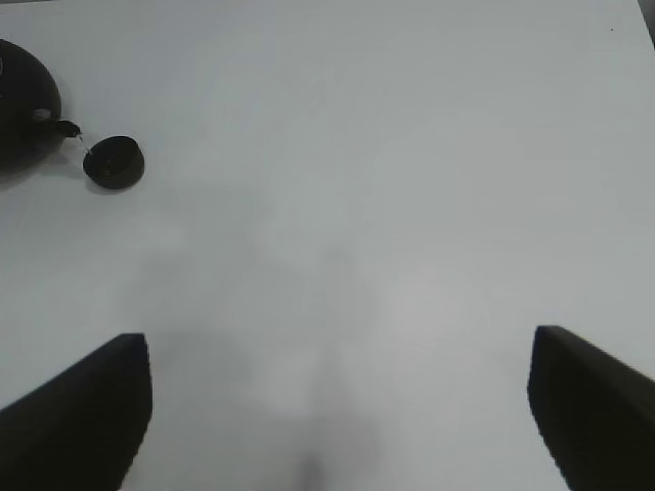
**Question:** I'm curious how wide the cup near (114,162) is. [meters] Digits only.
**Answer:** 0.046

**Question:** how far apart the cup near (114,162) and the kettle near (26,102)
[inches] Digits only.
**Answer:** 3.1

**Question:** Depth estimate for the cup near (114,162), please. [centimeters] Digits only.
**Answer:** 42.4

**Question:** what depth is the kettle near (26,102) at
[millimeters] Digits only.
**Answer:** 411

